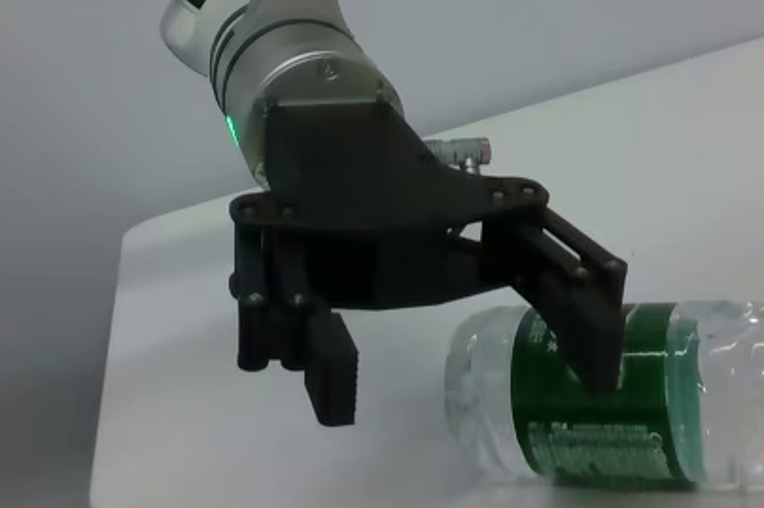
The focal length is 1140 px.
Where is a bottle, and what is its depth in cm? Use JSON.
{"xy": [751, 397], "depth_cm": 36.0}
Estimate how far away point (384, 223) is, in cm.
30.5
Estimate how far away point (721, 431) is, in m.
0.36
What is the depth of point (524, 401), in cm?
38.7
